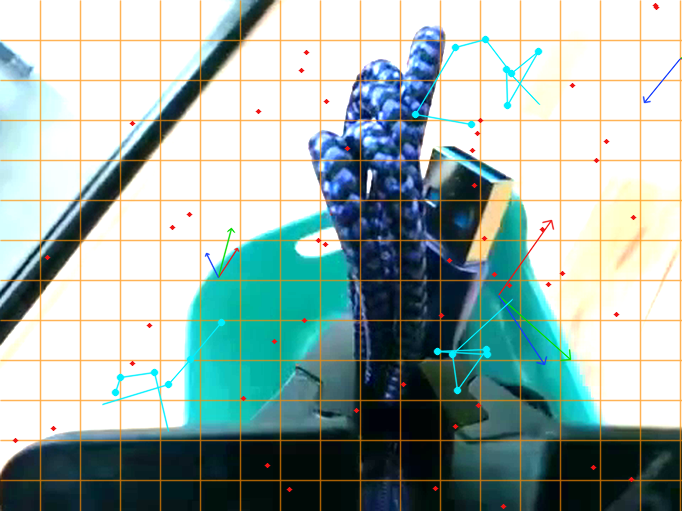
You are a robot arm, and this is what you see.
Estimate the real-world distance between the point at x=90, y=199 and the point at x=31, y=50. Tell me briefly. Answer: It comes to 2366 millimetres.
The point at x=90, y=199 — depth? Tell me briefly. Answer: 367 millimetres.
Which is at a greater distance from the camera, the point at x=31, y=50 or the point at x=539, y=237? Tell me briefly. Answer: The point at x=31, y=50 is further.
